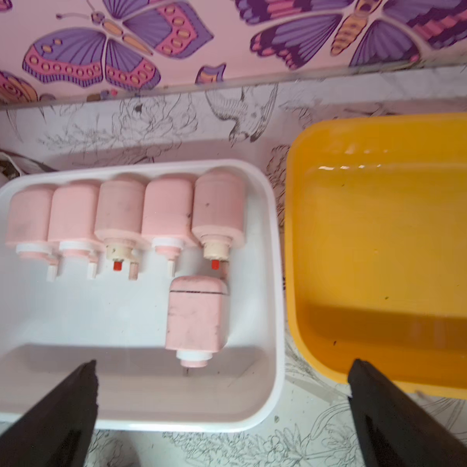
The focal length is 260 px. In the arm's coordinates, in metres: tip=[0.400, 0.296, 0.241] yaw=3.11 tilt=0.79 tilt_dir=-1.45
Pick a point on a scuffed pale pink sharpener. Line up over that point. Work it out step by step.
Scuffed pale pink sharpener: at (197, 304)
Going straight down, the gripper lands at: (253, 339)
Offset right in the picture ≈ -0.051 m
Offset up in the picture ≈ 0.033 m
Picture right, in the arm's axes = (cos(yaw), sin(yaw)) = (cos(3.11), sin(3.11)) = (-1.000, 0.032)
Picture up, in the arm's axes = (-sin(yaw), cos(yaw)) = (-0.032, -1.000)
Move = offset right × picture right + offset up × picture up = -0.051 × (-1.000, 0.032) + 0.033 × (-0.032, -1.000) = (0.050, -0.035) m
Goal = tip + move = (0.400, 0.296) + (0.050, -0.035) = (0.450, 0.261) m
Distance to move = √(0.050² + (-0.035)²) = 0.061 m
Already lined up (within 0.02 m)? 0.061 ≥ 0.02, so no
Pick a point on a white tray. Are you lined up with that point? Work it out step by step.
White tray: at (39, 326)
Going straight down, the gripper lands at: (253, 339)
Offset right in the picture ≈ -0.285 m
Offset up in the picture ≈ 0.009 m
Picture right, in the arm's axes = (cos(yaw), sin(yaw)) = (cos(3.11), sin(3.11)) = (-1.000, 0.032)
Picture up, in the arm's axes = (-sin(yaw), cos(yaw)) = (-0.032, -1.000)
Move = offset right × picture right + offset up × picture up = -0.285 × (-1.000, 0.032) + 0.009 × (-0.032, -1.000) = (0.285, -0.018) m
Goal = tip + move = (0.400, 0.296) + (0.285, -0.018) = (0.685, 0.278) m
Distance to move = √(0.285² + (-0.018)²) = 0.286 m
Lined up (within 0.02 m)? 0.286 ≥ 0.02, so no
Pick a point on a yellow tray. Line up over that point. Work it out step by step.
Yellow tray: at (443, 224)
Going straight down, the gripper lands at: (253, 339)
Offset right in the picture ≈ 0.227 m
Offset up in the picture ≈ 0.123 m
Picture right, in the arm's axes = (cos(yaw), sin(yaw)) = (cos(3.11), sin(3.11)) = (-1.000, 0.032)
Picture up, in the arm's axes = (-sin(yaw), cos(yaw)) = (-0.032, -1.000)
Move = offset right × picture right + offset up × picture up = 0.227 × (-1.000, 0.032) + 0.123 × (-0.032, -1.000) = (-0.231, -0.116) m
Goal = tip + move = (0.400, 0.296) + (-0.231, -0.116) = (0.169, 0.180) m
Distance to move = √((-0.231)² + (-0.116)²) = 0.258 m
Already lined up (within 0.02 m)? 0.258 ≥ 0.02, so no
